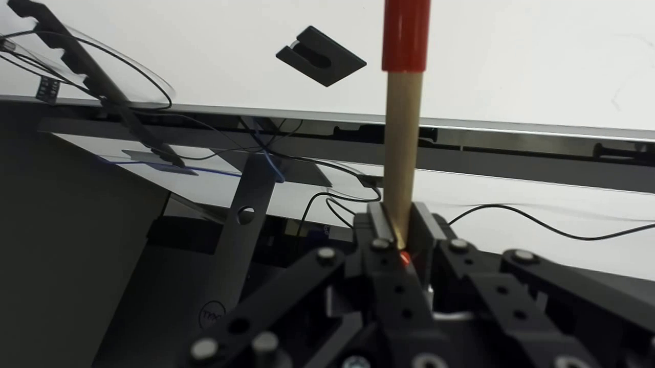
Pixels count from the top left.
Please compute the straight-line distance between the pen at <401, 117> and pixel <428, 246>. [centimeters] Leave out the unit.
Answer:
4.9
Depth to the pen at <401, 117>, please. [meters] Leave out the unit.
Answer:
0.142
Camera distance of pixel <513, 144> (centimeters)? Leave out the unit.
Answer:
58.1
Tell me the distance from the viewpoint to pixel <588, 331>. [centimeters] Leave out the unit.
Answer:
10.3
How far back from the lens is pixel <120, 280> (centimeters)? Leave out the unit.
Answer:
149.3
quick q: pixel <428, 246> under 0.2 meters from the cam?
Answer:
yep
